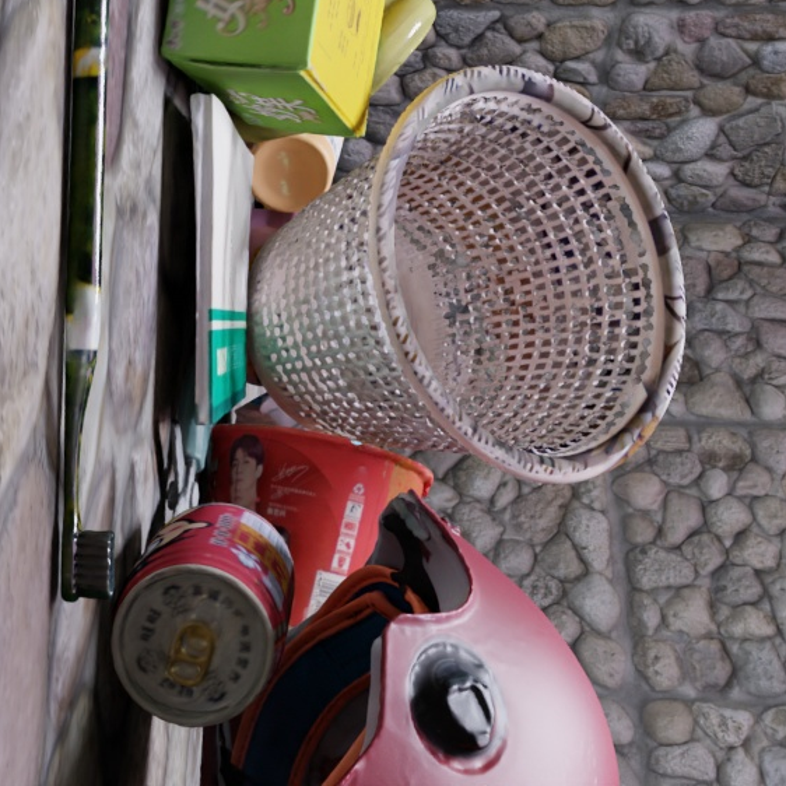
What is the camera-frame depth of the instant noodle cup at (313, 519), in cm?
75.5
